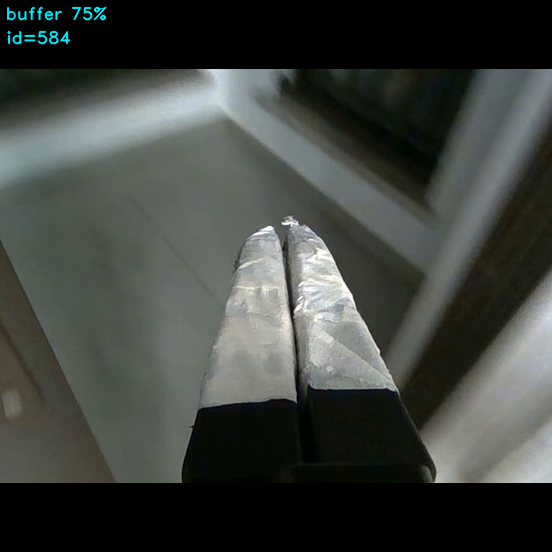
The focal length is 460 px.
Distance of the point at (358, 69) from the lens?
1.47 m
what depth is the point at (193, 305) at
1.42 m
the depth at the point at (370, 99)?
1.49 m
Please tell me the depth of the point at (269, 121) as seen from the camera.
1.67 m
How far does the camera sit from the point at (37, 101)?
1.65 m
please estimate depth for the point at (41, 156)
1.70 m
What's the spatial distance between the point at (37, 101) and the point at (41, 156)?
0.20 m
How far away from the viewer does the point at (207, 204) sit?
1.70 m
